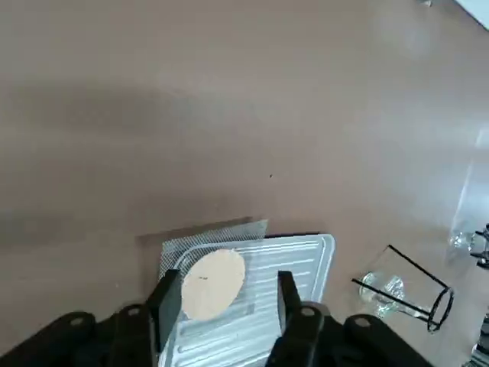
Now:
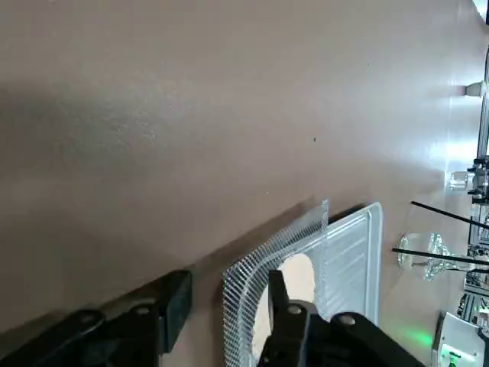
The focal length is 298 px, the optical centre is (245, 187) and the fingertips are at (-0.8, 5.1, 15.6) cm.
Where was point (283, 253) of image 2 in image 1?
[215, 246]
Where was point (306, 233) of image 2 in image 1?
[242, 239]
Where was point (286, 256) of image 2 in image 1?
[217, 248]
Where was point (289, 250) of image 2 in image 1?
[222, 246]
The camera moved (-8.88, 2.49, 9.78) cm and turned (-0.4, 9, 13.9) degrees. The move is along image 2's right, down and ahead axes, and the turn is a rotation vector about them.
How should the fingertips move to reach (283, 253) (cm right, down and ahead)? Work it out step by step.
Match in image 1: (215, 246)
Lens distortion: small
With the camera's turn undone = (215, 246) rotated by (0.4, -9, -13.9) degrees = (182, 257)
Parallax in x = 182 − 283 = -101 px
Pixels from centre = 182 − 245 = -63 px
Depth = (focal length × move right − pixels from centre × move ahead) / parallax = (298 × (-8.88) − (-63) × 9.78) / (-101) = (-2646.24 − (-616.14)) / (-101) = -2030.1 / (-101) = 20.1 cm
Right of the camera = (x − centre x) × depth / focal length = (283 − 245) × 20.1 / 298 = 2.6 cm
Down from the camera = (y − centre y) × depth / focal length = (253 − 187) × 20.1 / 298 = 4.5 cm
Offset = (right, down, depth) − fingertips = (2.6, 4.5, 20.1) − (-0.8, 5.1, 15.6) = (3.4, -0.6, 4.5) cm
Between the fingers? no
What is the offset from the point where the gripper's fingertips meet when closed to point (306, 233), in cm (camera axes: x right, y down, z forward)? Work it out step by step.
Match in image 1: (242, 239)
Lens distortion: small
With the camera's turn undone = (242, 239) rotated by (0.4, -9, -13.9) degrees = (208, 242)
Parallax in x = 208 − 306 = -98 px
Pixels from centre = 208 − 245 = -37 px
Depth = (focal length × move right − pixels from centre × move ahead) / parallax = (298 × (-8.88) − (-37) × 9.78) / (-98) = (-2646.24 − (-361.86)) / (-98) = -2284.38 / (-98) = 23.3 cm
Right of the camera = (x − centre x) × depth / focal length = (306 − 245) × 23.3 / 298 = 4.8 cm
Down from the camera = (y − centre y) × depth / focal length = (233 − 187) × 23.3 / 298 = 3.6 cm
Offset = (right, down, depth) − fingertips = (4.8, 3.6, 23.3) − (-0.8, 5.1, 15.6) = (5.6, -1.5, 7.7) cm
Between the fingers? no
